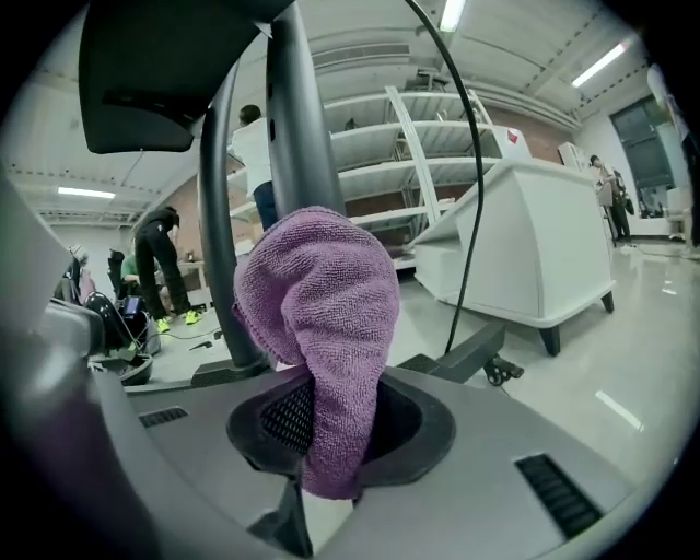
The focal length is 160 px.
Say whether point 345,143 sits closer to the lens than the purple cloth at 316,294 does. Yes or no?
No.
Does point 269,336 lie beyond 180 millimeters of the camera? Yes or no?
No.
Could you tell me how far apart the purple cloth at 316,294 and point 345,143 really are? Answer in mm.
It's about 1853 millimeters.
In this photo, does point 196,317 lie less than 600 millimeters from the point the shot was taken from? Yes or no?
No.
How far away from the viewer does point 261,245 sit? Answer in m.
About 0.090 meters.
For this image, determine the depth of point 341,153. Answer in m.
Depth: 1.516 meters.
